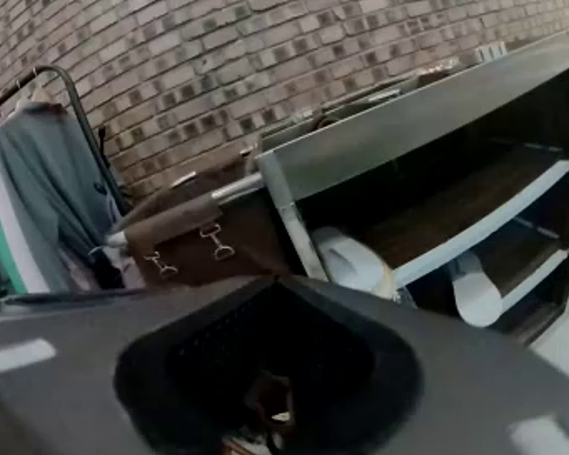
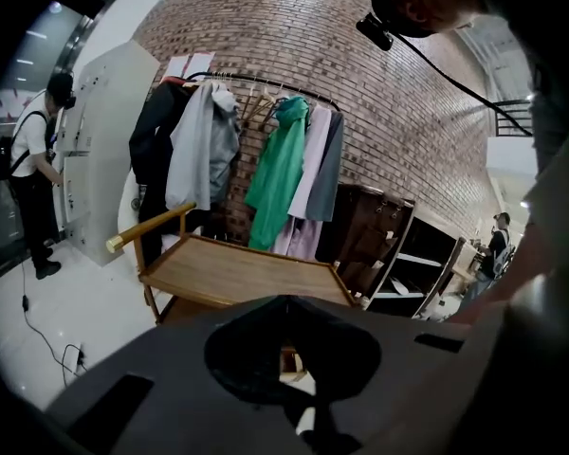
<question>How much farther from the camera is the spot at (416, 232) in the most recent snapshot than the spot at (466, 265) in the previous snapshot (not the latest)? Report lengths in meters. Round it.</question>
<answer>0.42</answer>
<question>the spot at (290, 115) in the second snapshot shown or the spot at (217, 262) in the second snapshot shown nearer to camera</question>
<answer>spot at (217, 262) in the second snapshot shown</answer>
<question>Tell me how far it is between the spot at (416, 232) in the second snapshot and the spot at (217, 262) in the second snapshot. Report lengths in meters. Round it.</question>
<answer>1.67</answer>
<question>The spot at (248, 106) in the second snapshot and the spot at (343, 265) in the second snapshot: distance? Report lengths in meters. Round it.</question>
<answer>1.20</answer>
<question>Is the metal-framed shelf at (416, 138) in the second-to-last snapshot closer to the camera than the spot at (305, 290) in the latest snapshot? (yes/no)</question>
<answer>yes</answer>
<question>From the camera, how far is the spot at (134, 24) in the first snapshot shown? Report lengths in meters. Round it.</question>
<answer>0.58</answer>
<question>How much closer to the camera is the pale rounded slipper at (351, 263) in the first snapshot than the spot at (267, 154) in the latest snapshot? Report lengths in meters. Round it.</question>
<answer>0.36</answer>
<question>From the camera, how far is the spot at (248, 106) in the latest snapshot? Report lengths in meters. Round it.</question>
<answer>0.82</answer>
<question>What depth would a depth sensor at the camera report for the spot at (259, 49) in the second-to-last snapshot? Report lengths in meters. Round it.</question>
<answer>0.66</answer>
